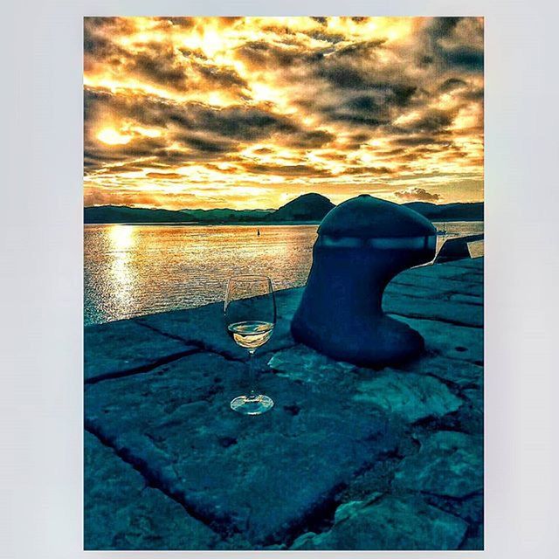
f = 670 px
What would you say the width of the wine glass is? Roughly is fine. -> 3 inches
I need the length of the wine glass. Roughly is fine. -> 8 inches
